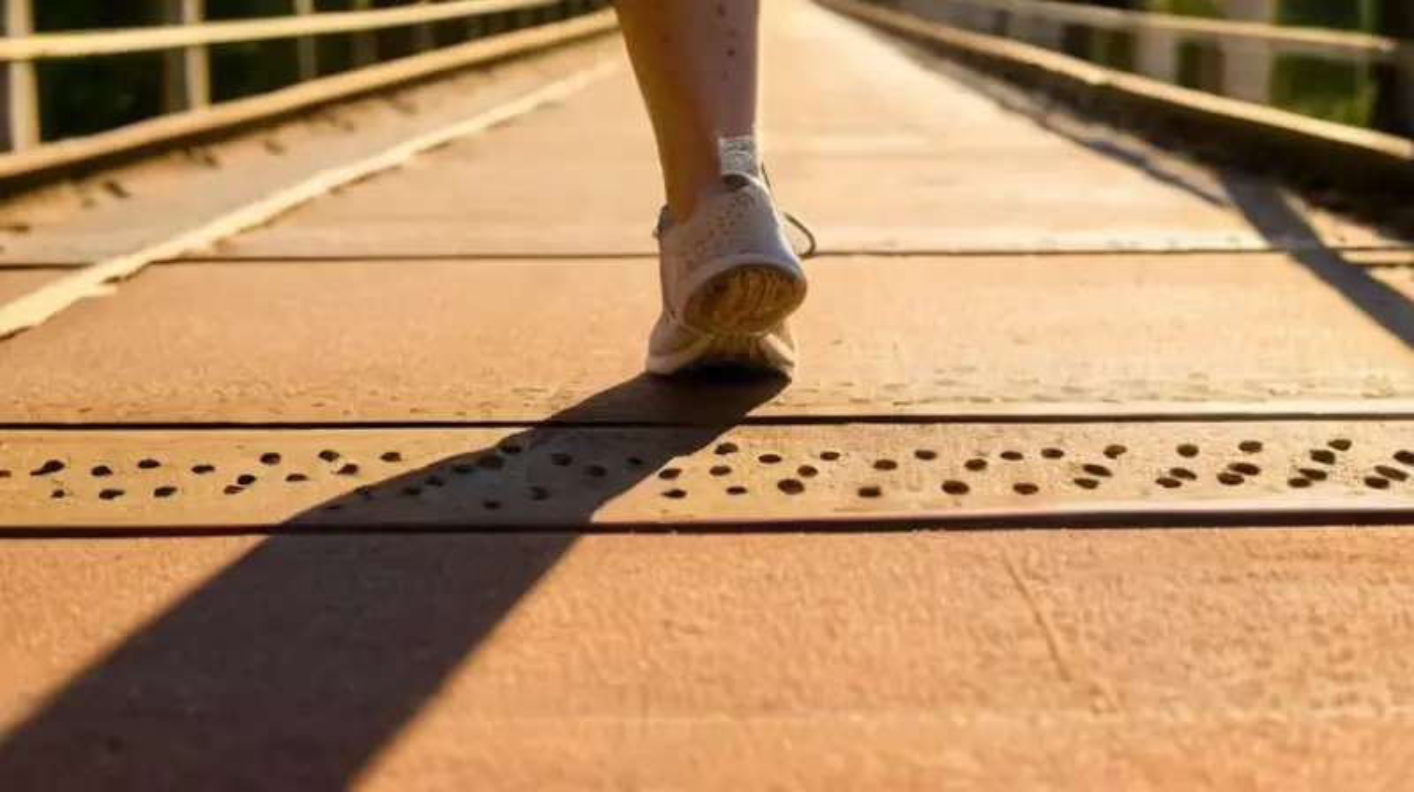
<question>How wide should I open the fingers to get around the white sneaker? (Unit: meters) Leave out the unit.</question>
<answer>0.10</answer>
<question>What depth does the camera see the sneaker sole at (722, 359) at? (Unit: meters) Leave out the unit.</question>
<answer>2.10</answer>
